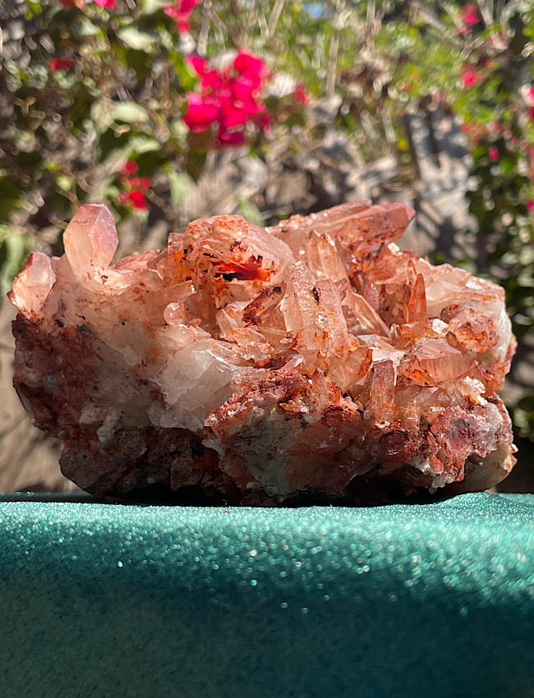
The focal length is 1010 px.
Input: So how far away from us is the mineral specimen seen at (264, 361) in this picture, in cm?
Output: 31.9 centimeters.
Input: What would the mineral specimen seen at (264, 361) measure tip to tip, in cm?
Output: 16.0 centimeters.
